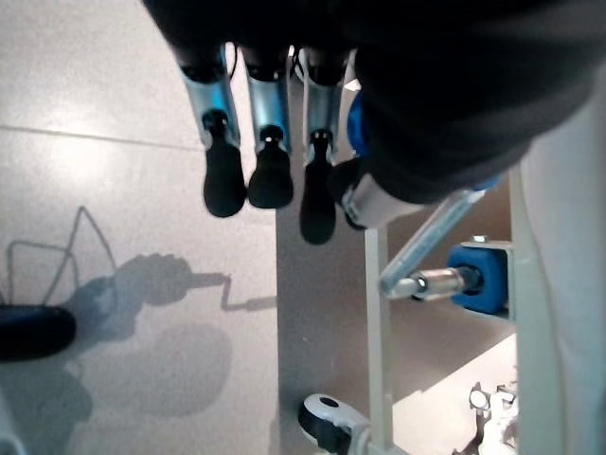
The range from the camera to the point at [259, 279] is 59.8 centimetres.
The image puts the point at [342, 73] at a depth of 12.0 centimetres.
Straight-line distance, the point at [318, 323] to the point at [342, 73]: 61.9 centimetres.
The Euclidean distance from the point at [267, 78] to the point at [215, 219] measures 45.9 centimetres.
The distance from the camera to the point at [215, 219] comes out to 54.8 centimetres.
The range from the camera to the point at [176, 352] is 50.0 centimetres.
The image puts the point at [267, 78] at a depth of 11.8 centimetres.
